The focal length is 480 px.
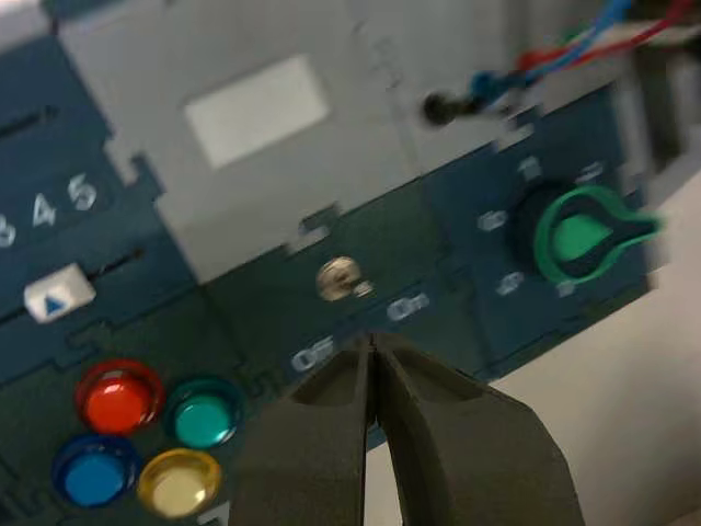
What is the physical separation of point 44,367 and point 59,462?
0.040 m

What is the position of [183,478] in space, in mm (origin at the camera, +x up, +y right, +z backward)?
(-90, -70, -195)

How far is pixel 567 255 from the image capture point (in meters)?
0.203

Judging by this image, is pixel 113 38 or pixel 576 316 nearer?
pixel 113 38

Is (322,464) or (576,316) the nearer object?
(322,464)

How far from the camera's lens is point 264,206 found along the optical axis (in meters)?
0.184

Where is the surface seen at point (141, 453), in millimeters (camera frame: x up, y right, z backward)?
(-79, -87, -194)

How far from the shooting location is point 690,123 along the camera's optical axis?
0.230 meters

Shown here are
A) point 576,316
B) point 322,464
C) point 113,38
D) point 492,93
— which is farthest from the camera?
point 576,316

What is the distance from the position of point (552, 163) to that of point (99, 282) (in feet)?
0.641

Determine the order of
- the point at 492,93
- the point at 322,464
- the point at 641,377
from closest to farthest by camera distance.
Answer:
1. the point at 322,464
2. the point at 492,93
3. the point at 641,377

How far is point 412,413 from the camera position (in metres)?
0.091

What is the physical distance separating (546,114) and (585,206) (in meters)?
0.044

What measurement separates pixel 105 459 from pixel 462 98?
0.203 meters

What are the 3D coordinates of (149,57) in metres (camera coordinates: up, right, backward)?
(0.071, -0.069, -0.161)

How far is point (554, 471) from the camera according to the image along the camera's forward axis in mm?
70

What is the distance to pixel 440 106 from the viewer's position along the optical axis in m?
0.186

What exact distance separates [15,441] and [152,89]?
144mm

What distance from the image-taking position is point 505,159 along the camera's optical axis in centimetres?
20.8

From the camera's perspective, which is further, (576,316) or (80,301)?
(576,316)

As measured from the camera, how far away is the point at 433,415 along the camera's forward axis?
0.273 feet

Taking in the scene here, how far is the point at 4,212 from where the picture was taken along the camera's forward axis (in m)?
0.159

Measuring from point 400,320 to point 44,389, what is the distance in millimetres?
145
